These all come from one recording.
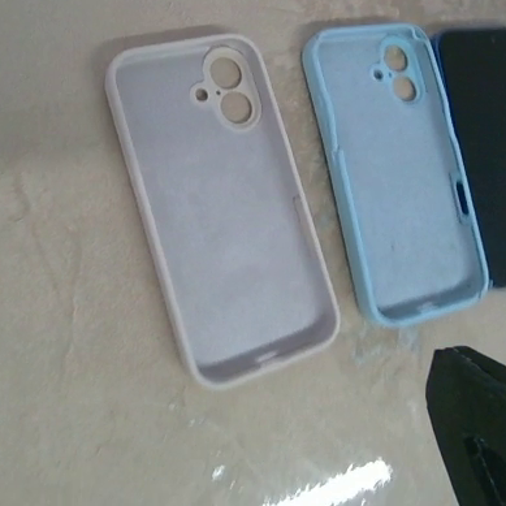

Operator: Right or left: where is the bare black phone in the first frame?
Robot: Right
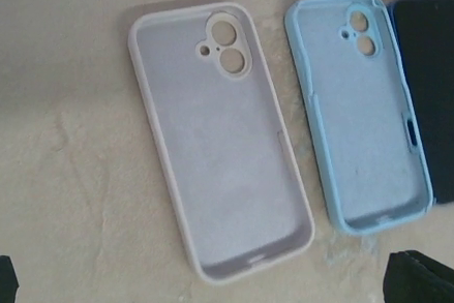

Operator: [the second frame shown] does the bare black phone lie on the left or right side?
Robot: Right
